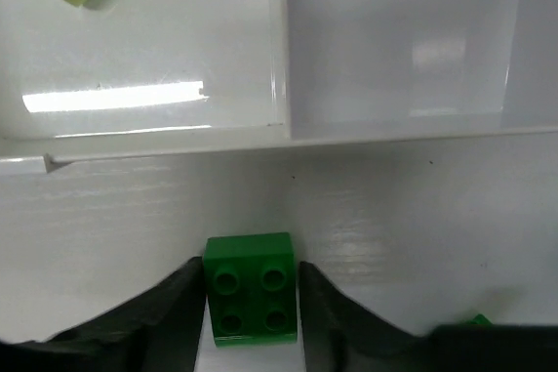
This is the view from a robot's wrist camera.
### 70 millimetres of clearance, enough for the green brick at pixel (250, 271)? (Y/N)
Y

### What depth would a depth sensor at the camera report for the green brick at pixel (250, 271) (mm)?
It's 134 millimetres away.

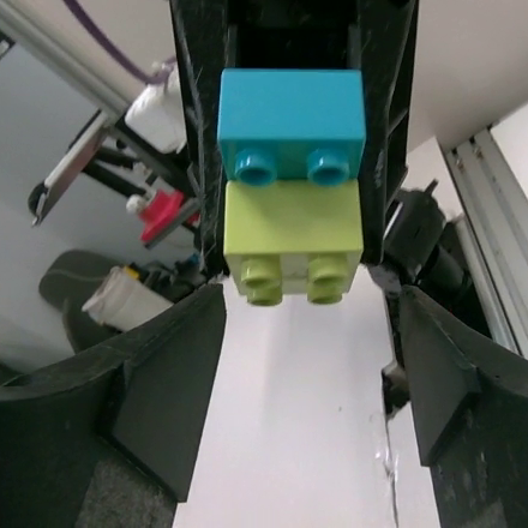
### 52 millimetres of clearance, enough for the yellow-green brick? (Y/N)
Y

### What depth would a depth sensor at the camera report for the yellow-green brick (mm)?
It's 106 millimetres away.

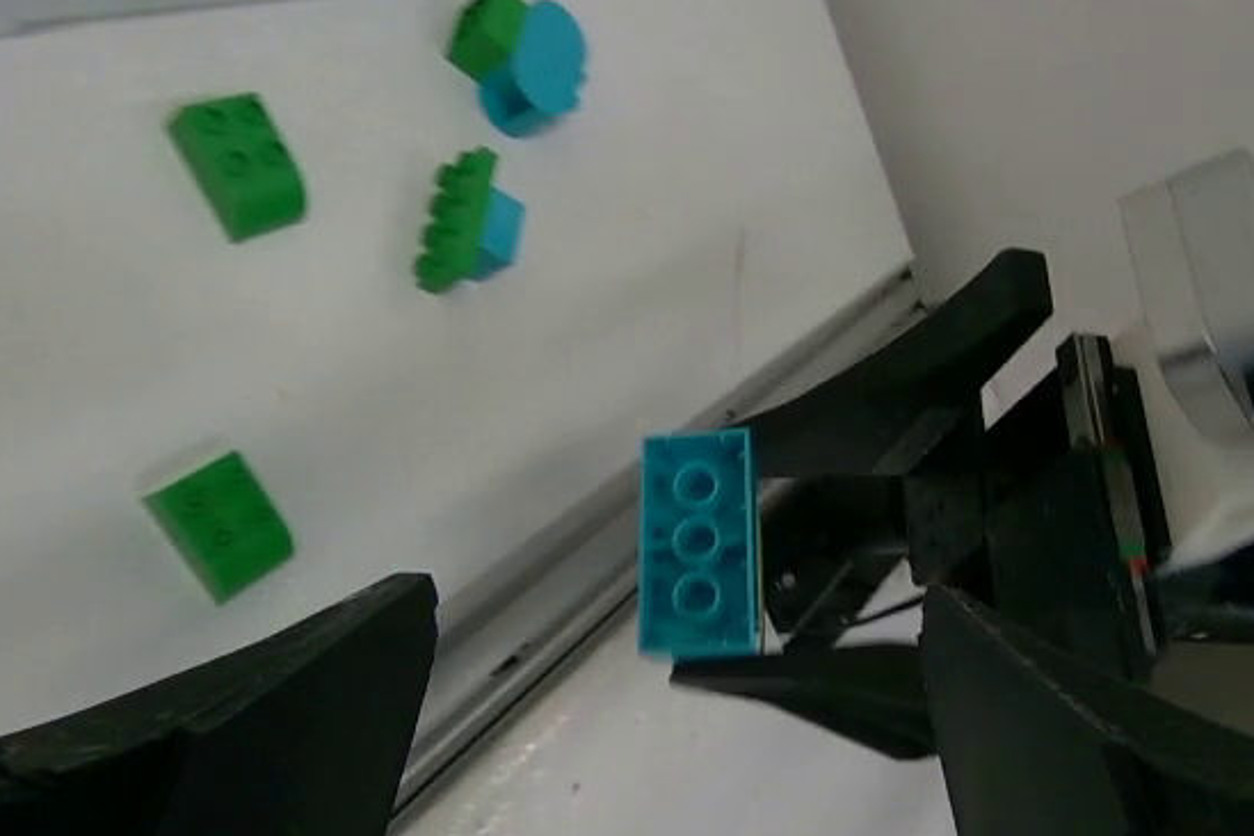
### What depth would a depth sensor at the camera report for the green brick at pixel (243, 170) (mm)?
It's 334 millimetres away.

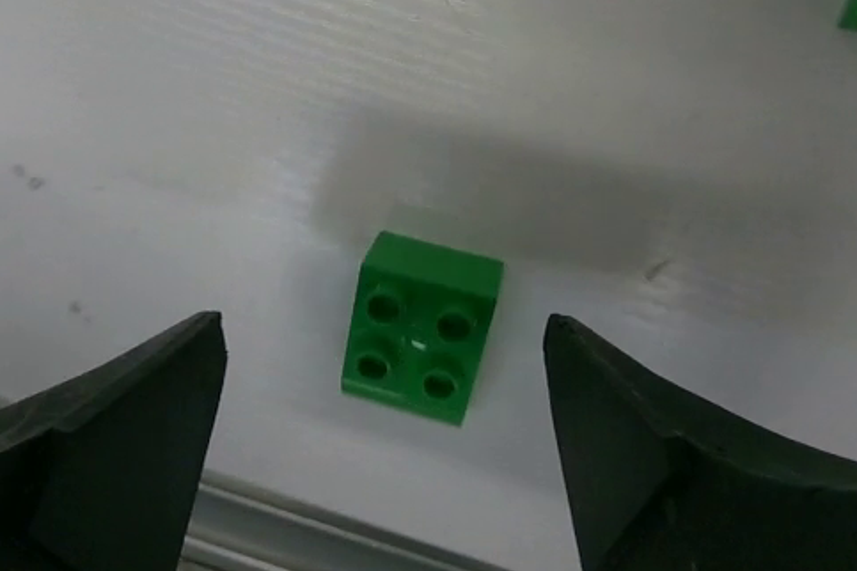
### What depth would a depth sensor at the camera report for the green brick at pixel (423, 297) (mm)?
It's 158 millimetres away.

